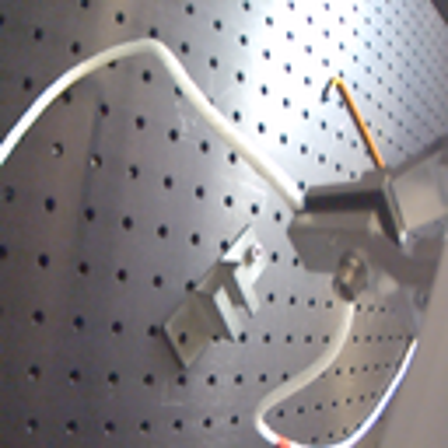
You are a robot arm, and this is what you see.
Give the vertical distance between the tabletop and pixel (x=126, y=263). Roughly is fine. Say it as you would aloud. zero centimetres
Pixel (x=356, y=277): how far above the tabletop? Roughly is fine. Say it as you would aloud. sixteen centimetres
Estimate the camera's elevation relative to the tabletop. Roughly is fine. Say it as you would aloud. twenty-two centimetres
